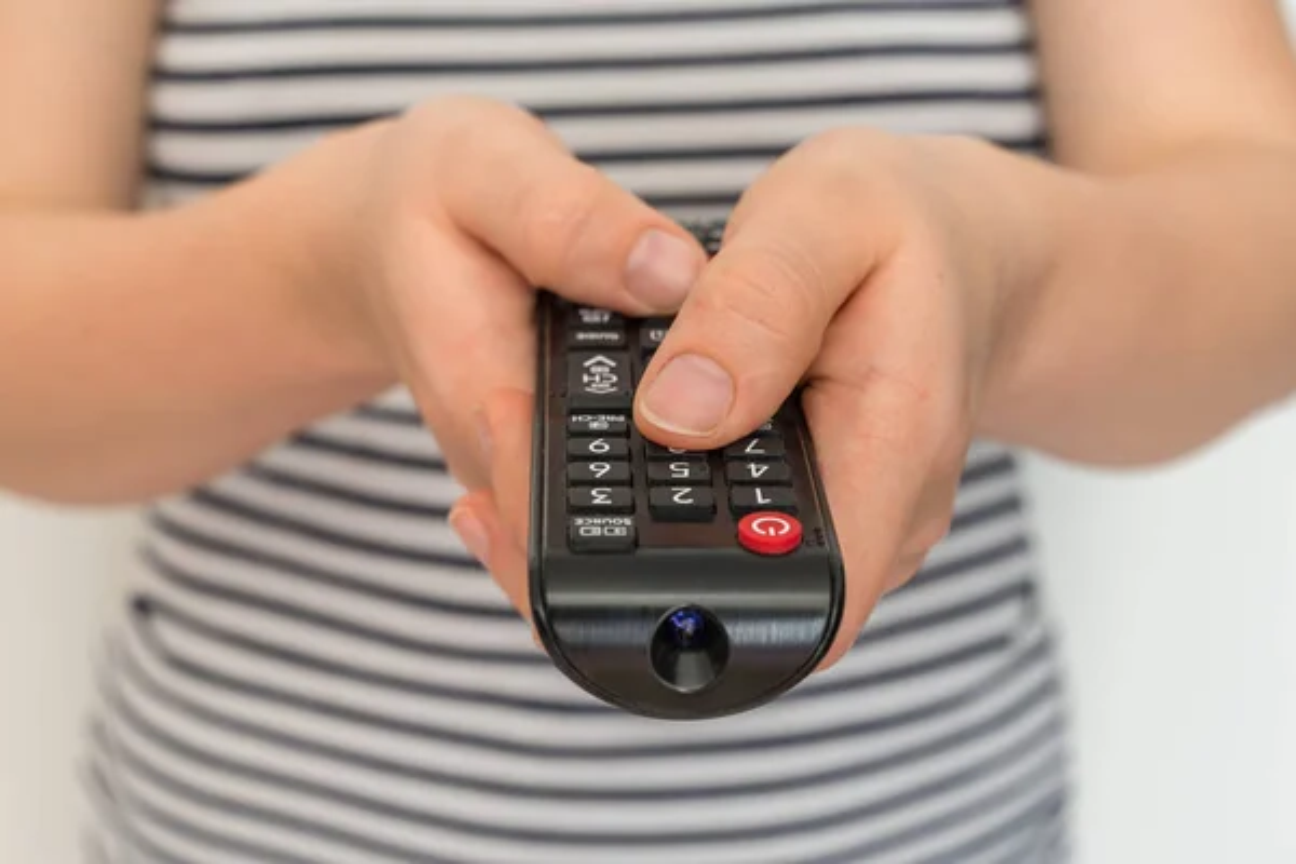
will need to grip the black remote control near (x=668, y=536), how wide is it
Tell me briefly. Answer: 0.049 m or so.
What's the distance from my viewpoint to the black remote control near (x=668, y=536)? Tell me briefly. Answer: 0.345 m, roughly.
